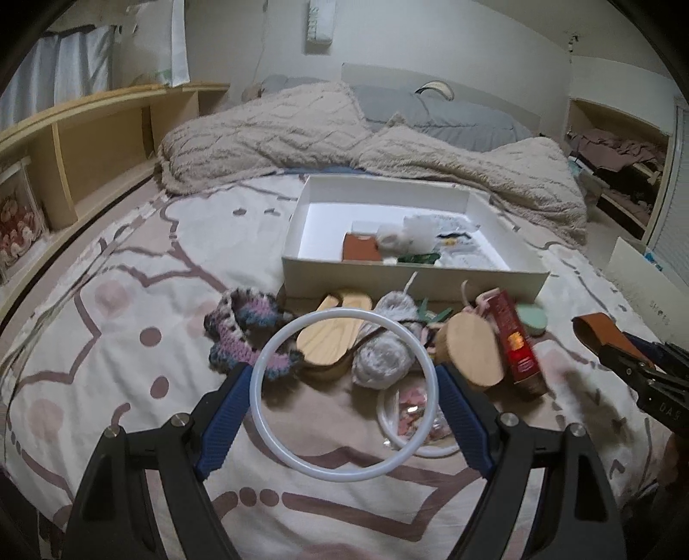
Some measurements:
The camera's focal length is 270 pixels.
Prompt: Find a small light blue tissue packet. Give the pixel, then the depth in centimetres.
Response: This image doesn't seem to have a small light blue tissue packet in it.

